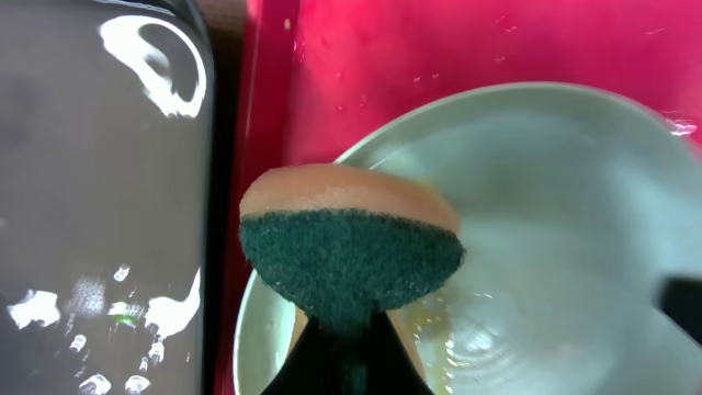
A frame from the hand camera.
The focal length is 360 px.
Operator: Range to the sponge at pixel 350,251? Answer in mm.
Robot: 77 millimetres
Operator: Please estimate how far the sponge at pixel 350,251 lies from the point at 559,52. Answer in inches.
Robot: 4.6 inches
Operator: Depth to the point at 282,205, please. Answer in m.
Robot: 0.081 metres
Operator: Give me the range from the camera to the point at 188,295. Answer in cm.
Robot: 13.9 centimetres
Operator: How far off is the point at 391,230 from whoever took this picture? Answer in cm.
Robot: 7.9 centimetres
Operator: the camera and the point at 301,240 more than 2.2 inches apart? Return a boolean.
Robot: True
